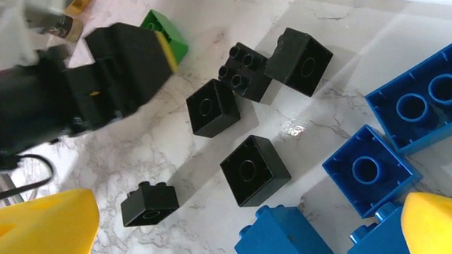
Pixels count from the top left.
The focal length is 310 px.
If a bug swapped left and right in a detector, which object would it wrongly call the right one, the blue lego at <281, 243> or the blue brick at <370, 173>? the blue lego
From the camera's perspective, if the gripper moves sideways to knock the blue brick at <370, 173> aside, is the gripper side farthest from the blue brick at <370, 173> its right or left? left
If a gripper meant to grasp the leftmost of the green lego at <156, 22> or the blue lego at <281, 243> in the image slipped onto the other one, which did it end up grasping? the blue lego
If you crop this photo from the bottom edge upward, is the blue lego at <281, 243> the last of the two to be cut away, compared with the green lego at <156, 22>? no
If both were identical tools, which would look smaller to this wrist camera, the green lego at <156, 22> or the blue lego at <281, 243>? the green lego
